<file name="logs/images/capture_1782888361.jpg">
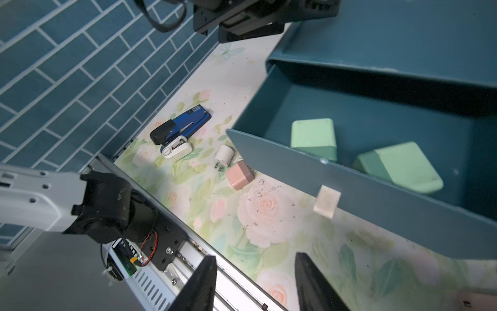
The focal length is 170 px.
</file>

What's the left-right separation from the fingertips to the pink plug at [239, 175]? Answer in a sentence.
Seen from the wrist camera, the pink plug at [239, 175] is offset from the fingertips by 24 mm left.
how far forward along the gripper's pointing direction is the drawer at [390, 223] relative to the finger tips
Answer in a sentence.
Along where the gripper points, the separation between its tips and the drawer at [390, 223] is 33 mm.
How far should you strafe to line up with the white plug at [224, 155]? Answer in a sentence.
Seen from the wrist camera, the white plug at [224, 155] is offset from the fingertips by 58 mm left.
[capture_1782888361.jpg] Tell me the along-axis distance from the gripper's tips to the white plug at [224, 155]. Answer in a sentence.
The remaining forward travel before the fingers are even with the white plug at [224, 155] is 277 mm.
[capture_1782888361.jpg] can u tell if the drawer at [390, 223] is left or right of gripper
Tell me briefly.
The drawer at [390, 223] lies to the gripper's right.
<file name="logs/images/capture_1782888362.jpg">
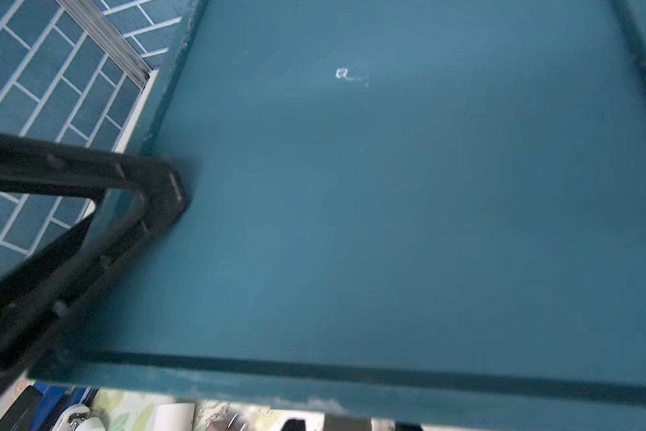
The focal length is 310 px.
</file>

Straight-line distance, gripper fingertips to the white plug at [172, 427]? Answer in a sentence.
The distance separating the white plug at [172, 427] from the fingertips is 270 mm.
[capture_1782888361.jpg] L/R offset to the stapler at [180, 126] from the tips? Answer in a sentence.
In the left-right direction, the stapler at [180, 126] is displaced from the claw by 179 mm left.
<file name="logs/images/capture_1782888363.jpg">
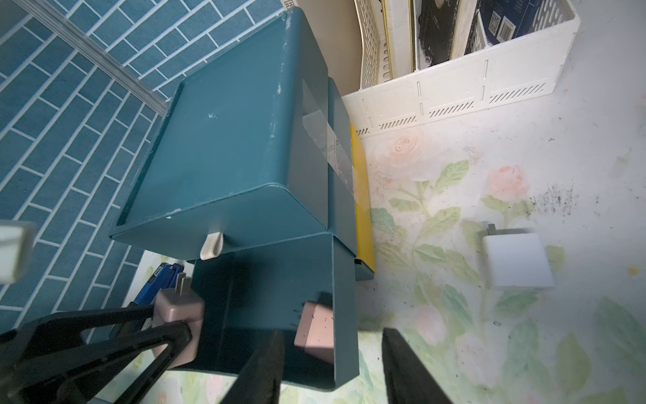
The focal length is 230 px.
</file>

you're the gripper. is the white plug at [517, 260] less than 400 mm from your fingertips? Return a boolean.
true
